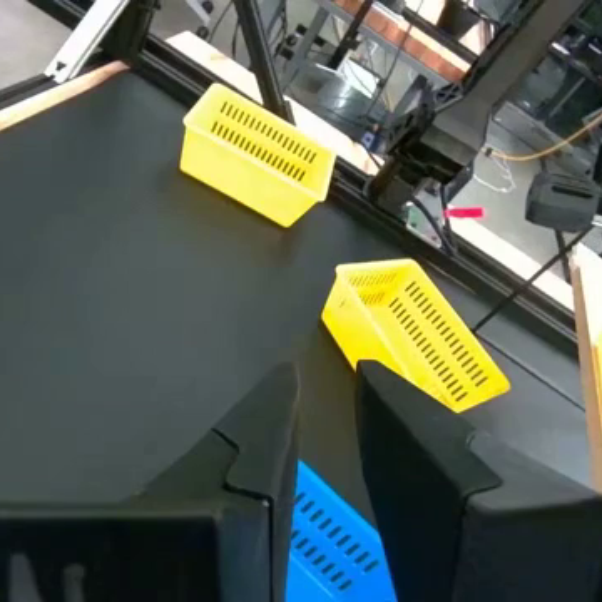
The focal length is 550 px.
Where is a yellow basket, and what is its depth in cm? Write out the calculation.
Pixel: (221, 161)
Edge pixels: (184, 118), (325, 195)
Size in the image = √((325 − 184)² + (195 − 118)²) = 161 px
True size ≈ 15.8 cm
Distance = focal length × true size ÷ size in the image = 550 × 15.8 ÷ 161 = 54.0 cm
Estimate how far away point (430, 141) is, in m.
0.58
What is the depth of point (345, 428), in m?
0.43
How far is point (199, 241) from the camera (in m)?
0.49
